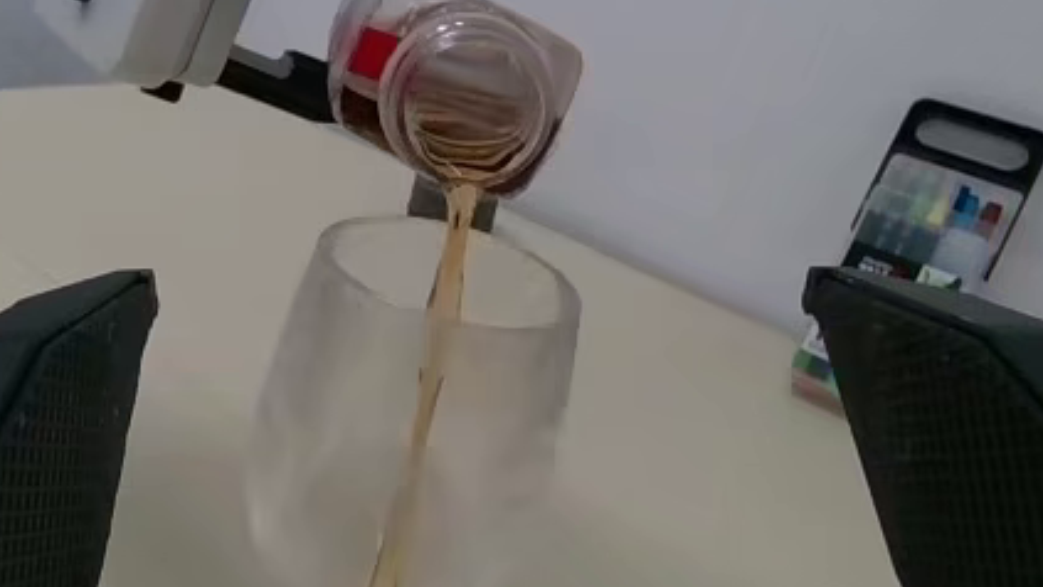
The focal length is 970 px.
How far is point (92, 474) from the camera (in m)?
0.081
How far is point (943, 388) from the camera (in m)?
0.078
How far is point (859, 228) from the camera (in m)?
0.568
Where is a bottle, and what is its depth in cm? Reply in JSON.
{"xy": [449, 80], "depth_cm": 20.8}
